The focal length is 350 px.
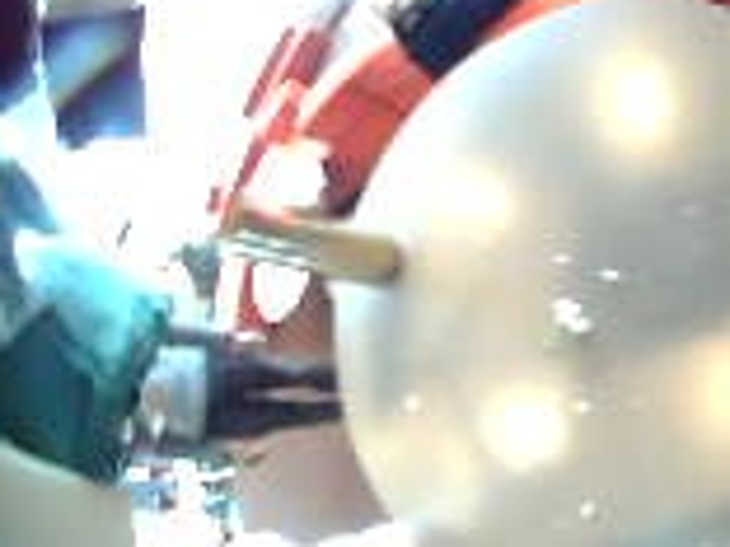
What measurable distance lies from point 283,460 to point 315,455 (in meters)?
0.679

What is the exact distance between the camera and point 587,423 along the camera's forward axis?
1.005 feet

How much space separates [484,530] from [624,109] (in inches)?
22.74

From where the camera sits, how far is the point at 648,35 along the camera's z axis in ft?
0.922

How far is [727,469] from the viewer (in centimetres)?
17.6

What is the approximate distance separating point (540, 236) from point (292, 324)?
286.4 cm

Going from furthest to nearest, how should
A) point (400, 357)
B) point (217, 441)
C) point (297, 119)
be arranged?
point (297, 119) > point (217, 441) > point (400, 357)

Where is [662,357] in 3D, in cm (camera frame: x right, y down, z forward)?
(27.1, 9.1, 24.9)

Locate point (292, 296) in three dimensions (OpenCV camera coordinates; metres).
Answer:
(-0.368, 0.118, 1.859)

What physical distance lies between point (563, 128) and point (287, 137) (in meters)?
2.550

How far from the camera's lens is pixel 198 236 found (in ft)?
15.261

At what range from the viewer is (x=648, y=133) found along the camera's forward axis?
0.921 feet

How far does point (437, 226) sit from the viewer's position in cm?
56.0

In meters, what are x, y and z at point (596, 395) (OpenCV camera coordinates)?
(0.229, 0.136, 0.302)

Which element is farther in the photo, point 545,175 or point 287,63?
point 287,63

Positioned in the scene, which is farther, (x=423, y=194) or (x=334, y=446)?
(x=334, y=446)

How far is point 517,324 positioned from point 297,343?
8.866ft

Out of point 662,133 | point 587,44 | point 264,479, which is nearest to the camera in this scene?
point 662,133

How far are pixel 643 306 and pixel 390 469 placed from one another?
0.481 metres

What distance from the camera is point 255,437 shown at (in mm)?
1477

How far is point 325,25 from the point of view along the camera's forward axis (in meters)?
4.585

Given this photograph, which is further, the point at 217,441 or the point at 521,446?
the point at 217,441

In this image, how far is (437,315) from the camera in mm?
526
